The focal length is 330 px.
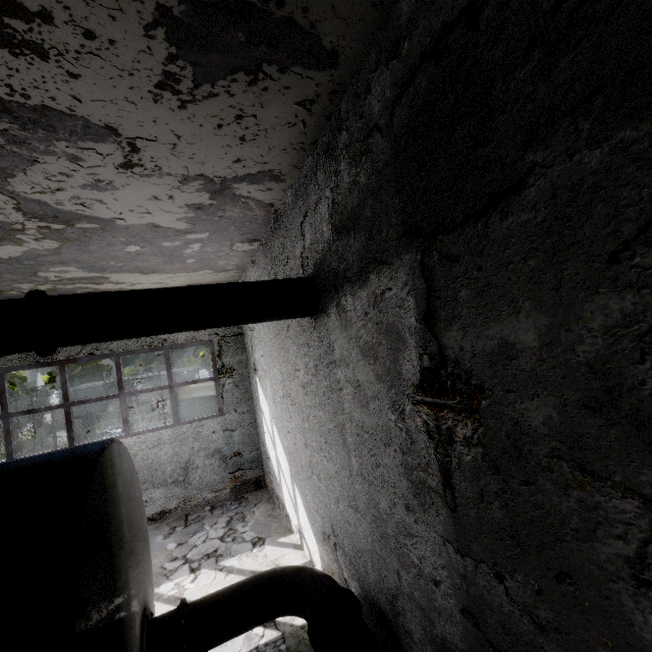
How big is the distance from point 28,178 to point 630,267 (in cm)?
558

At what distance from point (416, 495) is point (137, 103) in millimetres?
4456

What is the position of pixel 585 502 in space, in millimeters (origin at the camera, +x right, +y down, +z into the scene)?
(1341, 914, 1686)

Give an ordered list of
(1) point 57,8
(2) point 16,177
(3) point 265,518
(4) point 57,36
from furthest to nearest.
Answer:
(3) point 265,518, (2) point 16,177, (4) point 57,36, (1) point 57,8

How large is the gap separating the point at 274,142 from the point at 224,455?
372 inches

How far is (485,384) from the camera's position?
217 centimetres

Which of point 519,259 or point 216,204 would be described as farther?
point 216,204

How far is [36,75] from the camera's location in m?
2.57

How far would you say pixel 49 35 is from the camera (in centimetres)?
229

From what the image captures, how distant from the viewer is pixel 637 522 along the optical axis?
1.49 metres

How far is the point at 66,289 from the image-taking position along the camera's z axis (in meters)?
8.73

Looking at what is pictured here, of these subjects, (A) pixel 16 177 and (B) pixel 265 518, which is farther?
(B) pixel 265 518

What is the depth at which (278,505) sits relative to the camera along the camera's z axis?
30.4 ft

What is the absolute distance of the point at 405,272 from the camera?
9.11 ft

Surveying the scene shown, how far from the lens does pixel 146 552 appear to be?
489 cm

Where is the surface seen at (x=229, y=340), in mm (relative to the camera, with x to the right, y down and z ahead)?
(-3186, 489, 10789)

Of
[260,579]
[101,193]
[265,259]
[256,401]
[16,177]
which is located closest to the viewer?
[16,177]

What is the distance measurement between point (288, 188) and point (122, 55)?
2.74m

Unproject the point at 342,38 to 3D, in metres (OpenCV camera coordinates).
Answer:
(0.14, -2.35, 2.67)

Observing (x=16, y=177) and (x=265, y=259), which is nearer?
(x=16, y=177)

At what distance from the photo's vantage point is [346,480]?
14.8 ft

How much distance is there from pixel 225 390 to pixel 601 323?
10.4m

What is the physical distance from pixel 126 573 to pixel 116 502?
2.69ft
